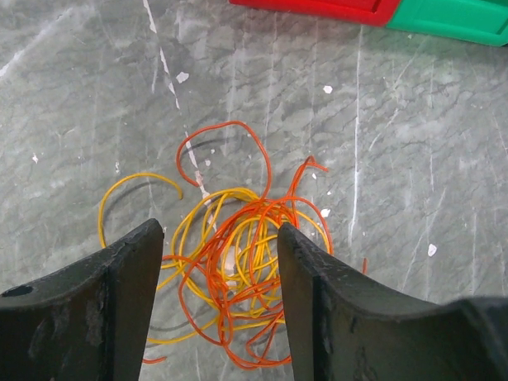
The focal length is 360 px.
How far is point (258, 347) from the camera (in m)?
0.25
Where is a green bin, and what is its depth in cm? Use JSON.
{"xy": [478, 13], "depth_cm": 26.9}
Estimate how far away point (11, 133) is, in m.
0.21
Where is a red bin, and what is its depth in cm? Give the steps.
Pixel: (364, 4)
Edges: (239, 4), (398, 4)
Size in pixels = 398 - 239 = 159 px
Physical size ≈ 11.1 cm
Distance from the camera = focal length · physical size / size in pixels = 360 · 11.1 / 159 = 25.1 cm
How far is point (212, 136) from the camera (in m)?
0.24
